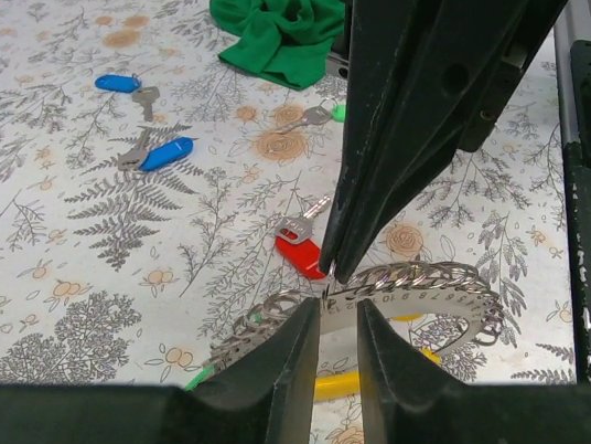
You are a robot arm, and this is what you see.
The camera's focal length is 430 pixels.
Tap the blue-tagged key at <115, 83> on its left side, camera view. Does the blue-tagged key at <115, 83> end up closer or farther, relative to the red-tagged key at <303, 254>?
Closer.
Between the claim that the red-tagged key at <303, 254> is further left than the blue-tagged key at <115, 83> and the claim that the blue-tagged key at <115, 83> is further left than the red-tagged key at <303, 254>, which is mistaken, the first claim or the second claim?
The first claim.
